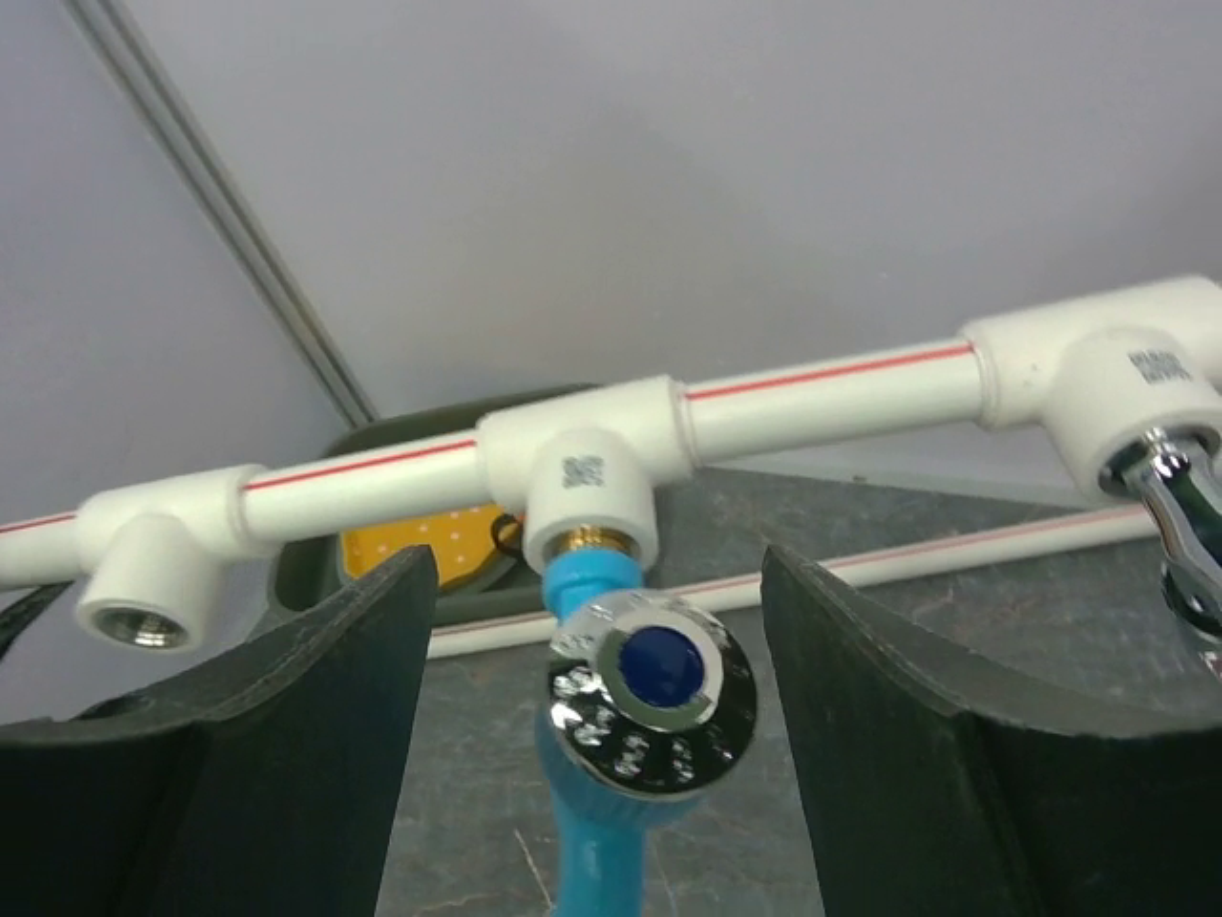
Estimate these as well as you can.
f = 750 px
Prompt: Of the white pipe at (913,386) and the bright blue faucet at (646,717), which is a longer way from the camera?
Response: The white pipe.

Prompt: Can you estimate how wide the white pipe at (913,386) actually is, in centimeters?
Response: Roughly 2.4 cm.

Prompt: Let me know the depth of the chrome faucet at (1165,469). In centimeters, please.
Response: Roughly 18.4 cm.

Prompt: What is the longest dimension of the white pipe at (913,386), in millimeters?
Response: Roughly 81 mm.

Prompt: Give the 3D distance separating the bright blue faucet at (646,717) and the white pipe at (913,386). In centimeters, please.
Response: Roughly 13.4 cm.

